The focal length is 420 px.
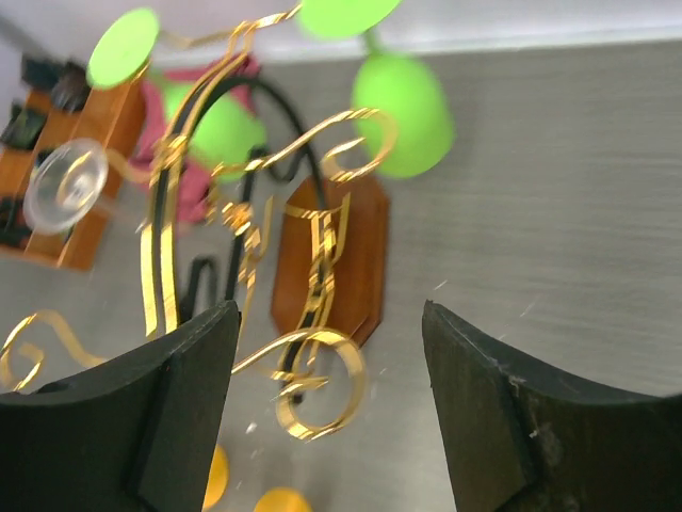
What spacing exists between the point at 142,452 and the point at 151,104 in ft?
2.347

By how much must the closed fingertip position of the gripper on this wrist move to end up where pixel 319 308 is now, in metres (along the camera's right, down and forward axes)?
(-0.015, 0.035, 0.310)

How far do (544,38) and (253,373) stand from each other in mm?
537

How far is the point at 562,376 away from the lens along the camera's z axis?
3.22 inches

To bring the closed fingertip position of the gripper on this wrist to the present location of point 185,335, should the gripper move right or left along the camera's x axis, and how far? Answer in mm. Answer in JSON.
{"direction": "left", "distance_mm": 36}

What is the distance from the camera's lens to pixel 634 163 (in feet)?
1.392

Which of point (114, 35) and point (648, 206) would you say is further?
point (648, 206)

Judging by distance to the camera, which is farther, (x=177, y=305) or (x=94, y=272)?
(x=94, y=272)

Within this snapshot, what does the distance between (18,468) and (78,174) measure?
0.306m

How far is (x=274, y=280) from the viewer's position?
53.0 cm

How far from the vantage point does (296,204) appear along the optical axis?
53.9 centimetres

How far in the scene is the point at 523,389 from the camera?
2.83 inches

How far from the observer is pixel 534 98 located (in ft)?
1.578

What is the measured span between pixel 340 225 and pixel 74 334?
0.447 meters

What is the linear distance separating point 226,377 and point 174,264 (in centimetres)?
12.6

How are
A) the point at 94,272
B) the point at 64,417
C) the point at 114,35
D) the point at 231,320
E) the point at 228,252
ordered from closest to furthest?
the point at 64,417
the point at 231,320
the point at 114,35
the point at 228,252
the point at 94,272

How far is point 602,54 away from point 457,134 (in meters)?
0.178

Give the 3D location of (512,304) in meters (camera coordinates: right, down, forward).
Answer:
(0.181, 0.045, 0.428)

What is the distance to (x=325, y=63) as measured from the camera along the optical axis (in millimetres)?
606

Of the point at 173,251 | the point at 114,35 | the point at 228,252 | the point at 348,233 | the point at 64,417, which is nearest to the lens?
the point at 64,417

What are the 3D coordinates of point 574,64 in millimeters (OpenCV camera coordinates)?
(275, -225, 476)

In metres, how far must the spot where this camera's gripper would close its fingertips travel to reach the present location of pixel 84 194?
0.238

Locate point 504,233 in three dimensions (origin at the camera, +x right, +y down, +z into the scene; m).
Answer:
(0.183, -0.030, 0.450)

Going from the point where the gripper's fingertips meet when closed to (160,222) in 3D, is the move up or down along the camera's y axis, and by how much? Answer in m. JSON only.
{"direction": "up", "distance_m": 0.040}

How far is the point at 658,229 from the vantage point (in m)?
0.401

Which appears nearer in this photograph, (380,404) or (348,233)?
(380,404)

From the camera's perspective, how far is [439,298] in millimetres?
455
